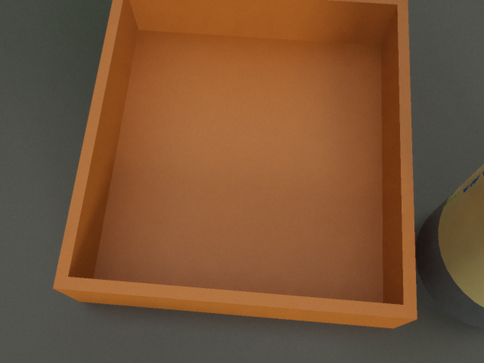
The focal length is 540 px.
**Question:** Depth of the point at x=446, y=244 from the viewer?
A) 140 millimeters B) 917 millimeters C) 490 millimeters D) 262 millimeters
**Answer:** D)

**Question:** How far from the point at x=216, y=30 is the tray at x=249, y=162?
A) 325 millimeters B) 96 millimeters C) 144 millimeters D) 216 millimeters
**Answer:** B)

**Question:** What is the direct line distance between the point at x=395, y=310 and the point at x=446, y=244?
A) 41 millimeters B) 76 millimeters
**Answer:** A)

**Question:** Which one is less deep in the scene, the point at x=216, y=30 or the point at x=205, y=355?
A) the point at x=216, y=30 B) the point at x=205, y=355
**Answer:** B)

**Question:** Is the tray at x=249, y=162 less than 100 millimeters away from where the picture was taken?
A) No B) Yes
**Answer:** A)

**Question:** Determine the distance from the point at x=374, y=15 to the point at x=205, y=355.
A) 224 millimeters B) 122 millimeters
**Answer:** A)

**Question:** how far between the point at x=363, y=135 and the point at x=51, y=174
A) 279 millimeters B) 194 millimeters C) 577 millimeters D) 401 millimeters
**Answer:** B)

